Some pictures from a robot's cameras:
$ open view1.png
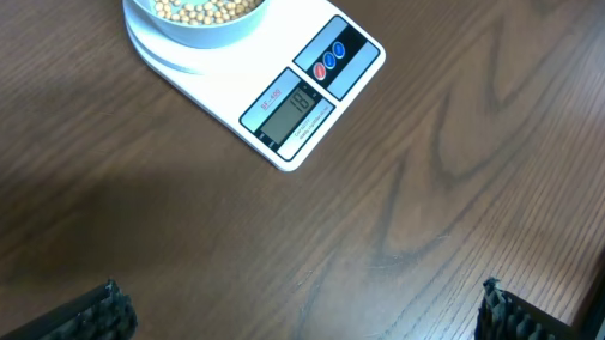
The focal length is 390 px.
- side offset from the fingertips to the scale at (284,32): Left: 2.1 centimeters
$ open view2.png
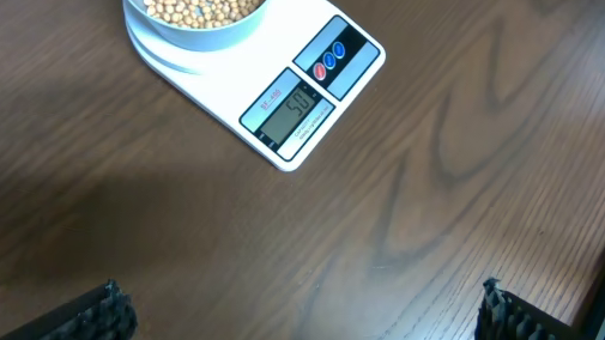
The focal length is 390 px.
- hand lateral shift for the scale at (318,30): Right: 0.9 centimeters
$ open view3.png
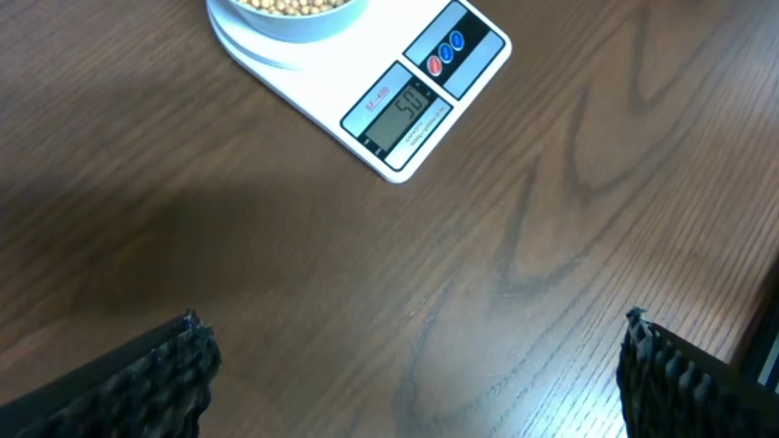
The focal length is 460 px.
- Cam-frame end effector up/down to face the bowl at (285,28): Up
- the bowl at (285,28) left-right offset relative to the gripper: Left: 8.7 centimeters
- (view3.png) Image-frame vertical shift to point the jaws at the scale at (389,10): Up
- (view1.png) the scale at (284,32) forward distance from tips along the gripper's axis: 29.6 centimeters
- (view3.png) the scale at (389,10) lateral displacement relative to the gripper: Left: 2.5 centimeters
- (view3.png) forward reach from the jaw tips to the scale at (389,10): 30.2 centimeters
